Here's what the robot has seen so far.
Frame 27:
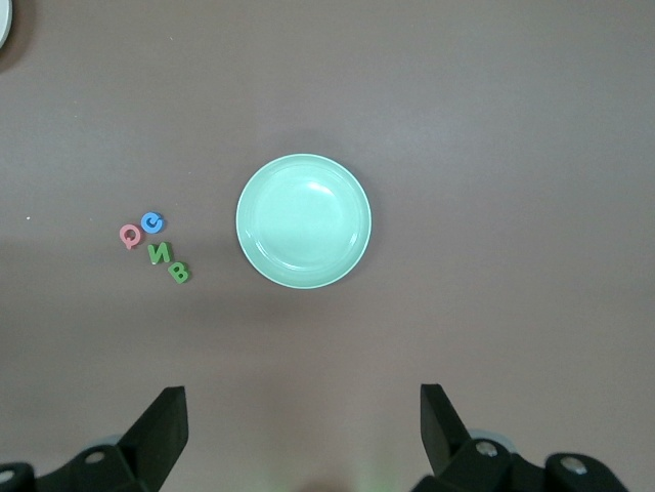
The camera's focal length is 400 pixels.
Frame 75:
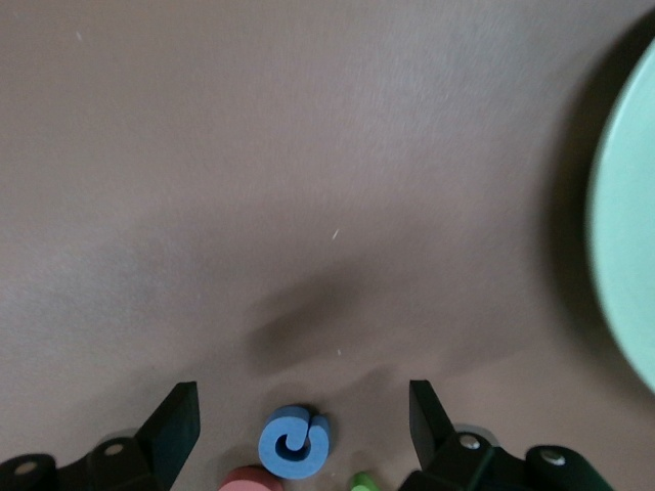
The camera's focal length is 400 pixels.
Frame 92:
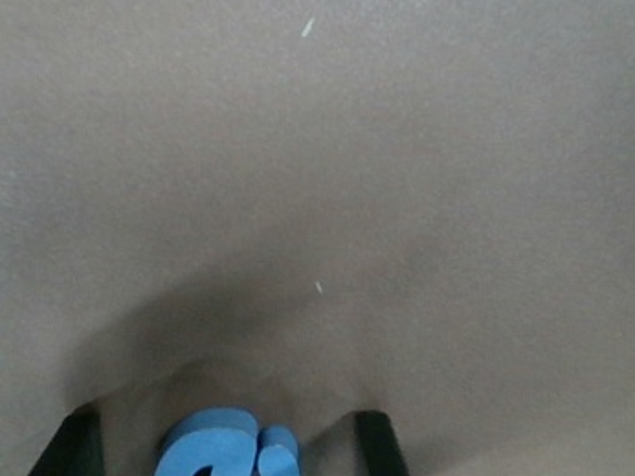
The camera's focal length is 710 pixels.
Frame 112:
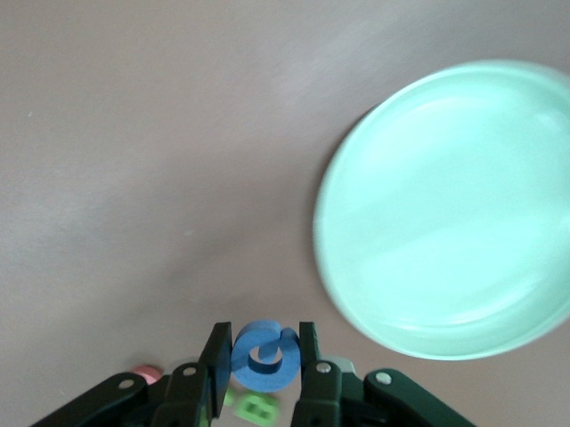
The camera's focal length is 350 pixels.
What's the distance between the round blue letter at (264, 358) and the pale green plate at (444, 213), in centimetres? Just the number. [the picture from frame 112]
16.5
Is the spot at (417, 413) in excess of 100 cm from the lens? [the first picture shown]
no
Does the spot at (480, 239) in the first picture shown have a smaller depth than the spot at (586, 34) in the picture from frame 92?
no
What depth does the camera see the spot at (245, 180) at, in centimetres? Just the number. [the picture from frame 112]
23.9
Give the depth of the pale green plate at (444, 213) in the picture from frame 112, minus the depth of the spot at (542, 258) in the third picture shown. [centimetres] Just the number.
9.2
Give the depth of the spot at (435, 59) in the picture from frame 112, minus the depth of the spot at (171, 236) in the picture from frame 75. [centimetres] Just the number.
5.2
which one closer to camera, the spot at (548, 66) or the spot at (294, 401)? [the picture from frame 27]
spot at (548, 66)
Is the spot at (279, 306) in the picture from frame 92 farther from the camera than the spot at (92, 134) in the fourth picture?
no
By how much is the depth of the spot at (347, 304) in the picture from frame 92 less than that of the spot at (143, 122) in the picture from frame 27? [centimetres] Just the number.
43.7
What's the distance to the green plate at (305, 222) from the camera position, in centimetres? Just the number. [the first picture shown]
60.1
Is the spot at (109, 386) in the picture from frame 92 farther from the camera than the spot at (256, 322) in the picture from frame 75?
no
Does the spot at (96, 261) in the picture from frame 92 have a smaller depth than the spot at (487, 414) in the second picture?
yes
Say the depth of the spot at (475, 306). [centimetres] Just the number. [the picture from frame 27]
62.0
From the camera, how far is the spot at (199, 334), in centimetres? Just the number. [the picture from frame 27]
63.7
